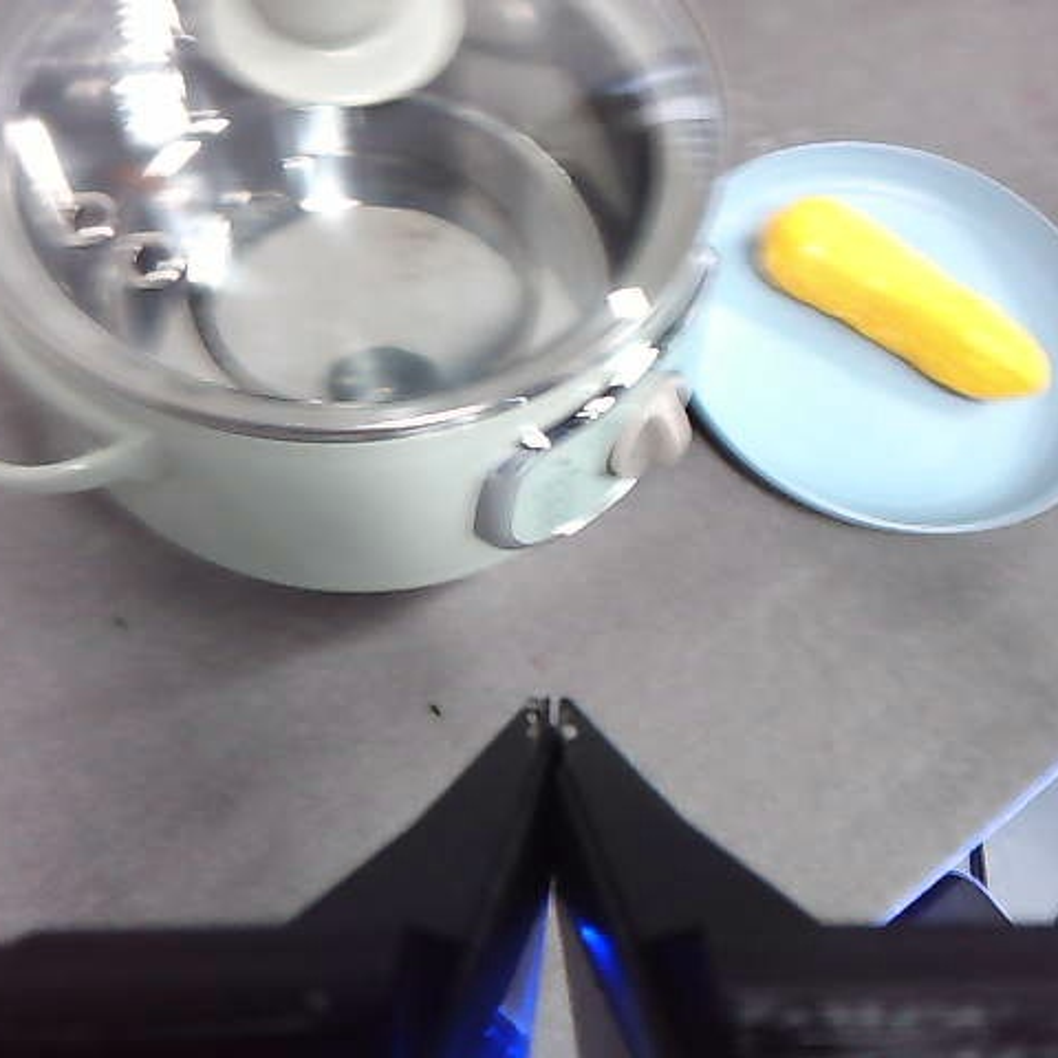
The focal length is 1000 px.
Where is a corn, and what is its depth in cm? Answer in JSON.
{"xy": [902, 298], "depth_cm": 42.4}
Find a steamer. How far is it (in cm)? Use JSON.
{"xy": [360, 497], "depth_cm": 29.3}
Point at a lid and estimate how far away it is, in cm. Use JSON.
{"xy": [325, 210], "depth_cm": 41.2}
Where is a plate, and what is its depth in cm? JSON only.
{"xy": [865, 441], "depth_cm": 42.9}
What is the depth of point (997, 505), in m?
0.414
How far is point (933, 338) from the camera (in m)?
0.425
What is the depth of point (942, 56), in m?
0.533
